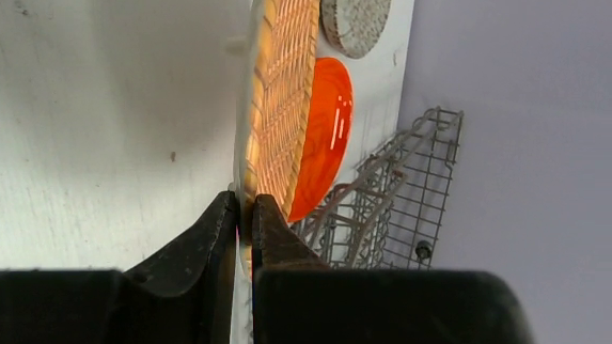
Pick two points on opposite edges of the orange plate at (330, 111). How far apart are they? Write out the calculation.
Actual size: about 14.5 cm
Edges: (313, 208), (339, 61)
Size in the image = sqrt((339 - 313)^2 + (208 - 61)^2) = 149 px
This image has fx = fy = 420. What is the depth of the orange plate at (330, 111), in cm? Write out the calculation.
Depth = focal length * actual size / size in the image = 420 * 14.5 / 149 = 40.9 cm
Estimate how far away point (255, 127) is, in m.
0.125
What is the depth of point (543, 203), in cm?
61.4
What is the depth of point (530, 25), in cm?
54.3
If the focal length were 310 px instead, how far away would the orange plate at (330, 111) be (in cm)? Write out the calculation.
Depth = focal length * actual size / size in the image = 310 * 14.5 / 149 = 30.2 cm
